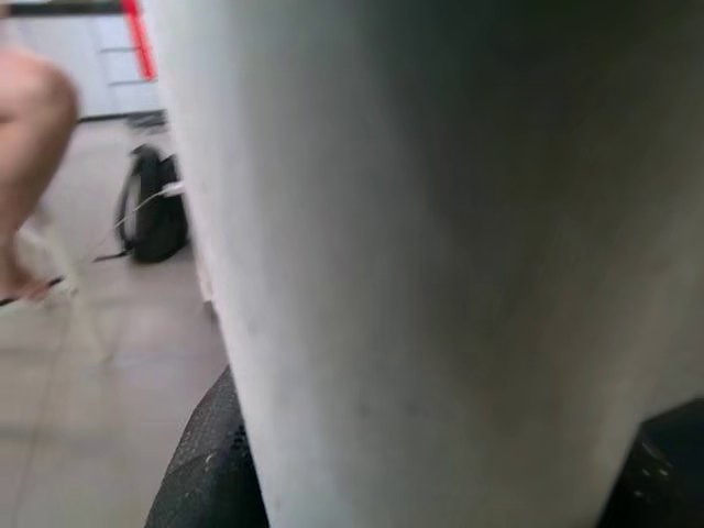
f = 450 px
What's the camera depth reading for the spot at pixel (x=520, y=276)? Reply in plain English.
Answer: Roughly 49mm from the viewpoint.
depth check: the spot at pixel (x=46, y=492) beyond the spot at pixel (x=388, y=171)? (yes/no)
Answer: yes
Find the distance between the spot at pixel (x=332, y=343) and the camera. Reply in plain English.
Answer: Estimated at 53mm.
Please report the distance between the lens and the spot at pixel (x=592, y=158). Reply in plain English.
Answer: I'd estimate 46mm.
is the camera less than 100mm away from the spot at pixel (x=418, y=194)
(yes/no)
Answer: yes
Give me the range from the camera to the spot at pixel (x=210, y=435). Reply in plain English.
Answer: Looks like 64mm.
